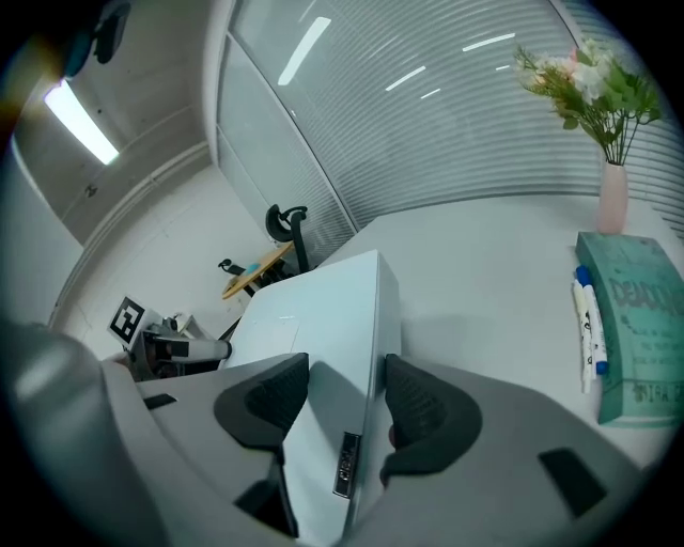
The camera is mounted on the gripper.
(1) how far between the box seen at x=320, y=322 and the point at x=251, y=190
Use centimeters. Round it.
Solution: 219 cm
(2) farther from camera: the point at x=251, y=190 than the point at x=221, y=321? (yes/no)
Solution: no
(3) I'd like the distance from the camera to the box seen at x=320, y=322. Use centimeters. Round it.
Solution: 12 cm
